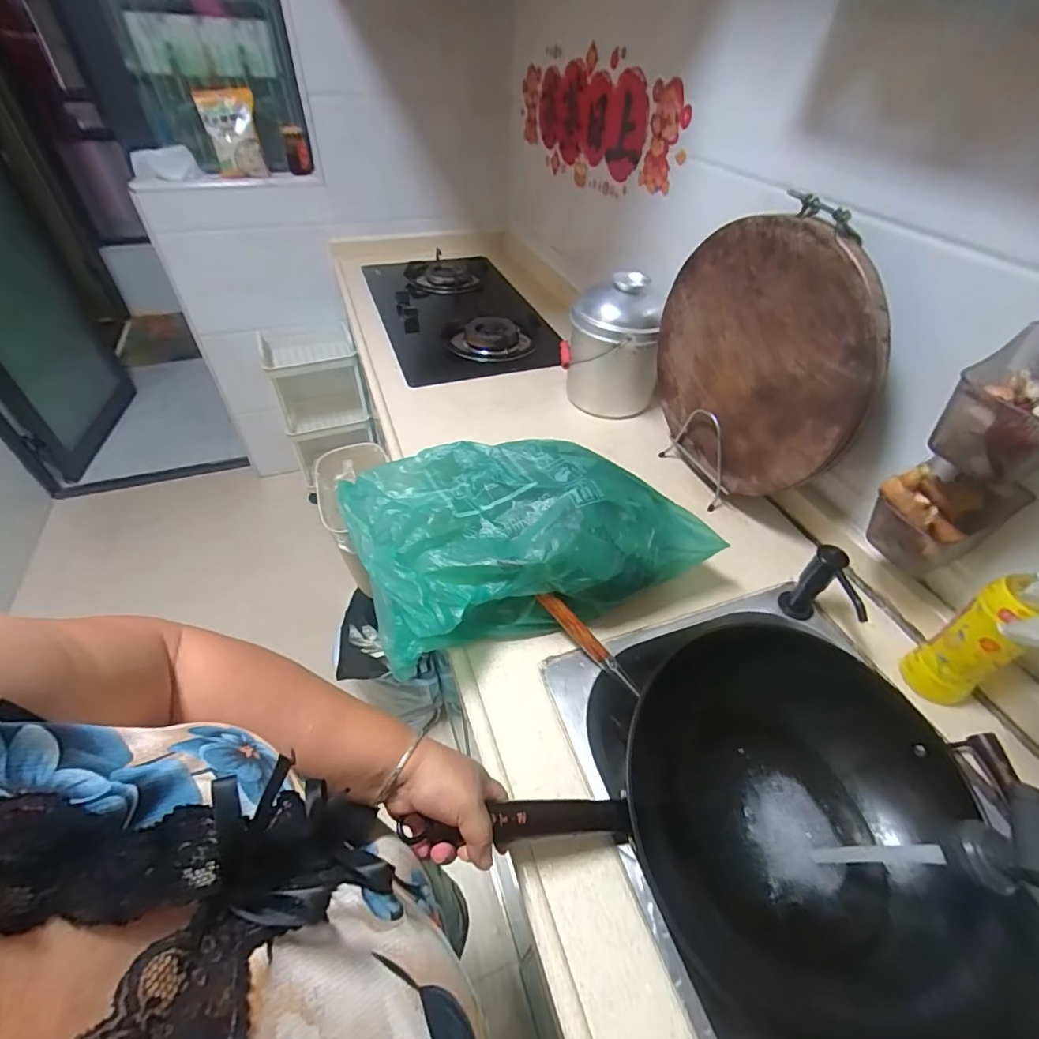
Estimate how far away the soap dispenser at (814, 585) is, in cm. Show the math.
Endpoints: (777, 602), (863, 602)
True size ≈ 10.9 cm
Apparent size = 863 − 777 = 86 px
Focal length ≈ 490 px
Depth = focal length × true size / apparent size = 490 × 10.9 / 86 = 62.1 cm
